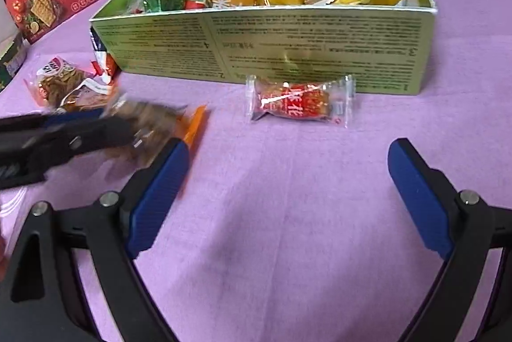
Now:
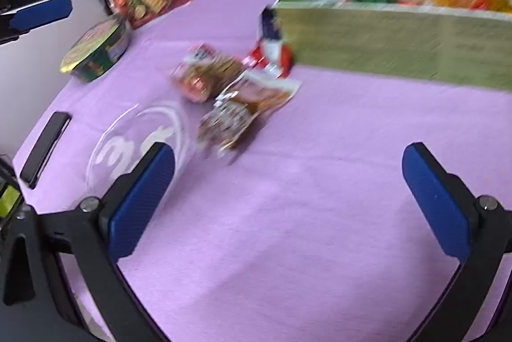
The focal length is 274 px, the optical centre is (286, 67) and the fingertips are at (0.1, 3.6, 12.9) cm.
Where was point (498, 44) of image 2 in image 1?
[266, 38]
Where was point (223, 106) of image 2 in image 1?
[64, 112]
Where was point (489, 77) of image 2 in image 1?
[275, 74]
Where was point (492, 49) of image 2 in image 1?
[264, 42]
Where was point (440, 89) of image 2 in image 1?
[230, 89]
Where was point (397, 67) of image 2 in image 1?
[188, 68]
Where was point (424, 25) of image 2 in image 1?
[189, 25]
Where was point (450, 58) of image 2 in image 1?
[226, 57]
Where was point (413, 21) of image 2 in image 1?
[179, 22]
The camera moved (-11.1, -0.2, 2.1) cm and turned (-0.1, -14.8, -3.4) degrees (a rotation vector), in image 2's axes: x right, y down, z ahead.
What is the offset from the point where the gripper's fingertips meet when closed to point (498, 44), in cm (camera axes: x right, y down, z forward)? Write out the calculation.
Same point in image 1: (266, 38)
Lens distortion: too large to triangulate
Estimated depth ≈ 14.5 cm
Right of the camera ≈ 14.4 cm
Down from the camera ≈ -1.6 cm
Offset = (right, down, depth) − fingertips = (14.4, -1.6, 14.5) − (0.1, 3.6, 12.9) = (14.3, -5.2, 1.6) cm
Between the fingers? no
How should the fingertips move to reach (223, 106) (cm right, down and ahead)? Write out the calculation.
Same point in image 1: (64, 112)
Lens distortion: too large to triangulate
Estimated depth ≈ 21.4 cm
Right of the camera ≈ -5.1 cm
Down from the camera ≈ 3.1 cm
Offset = (right, down, depth) − fingertips = (-5.1, 3.1, 21.4) − (0.1, 3.6, 12.9) = (-5.2, -0.5, 8.5) cm
Between the fingers? no
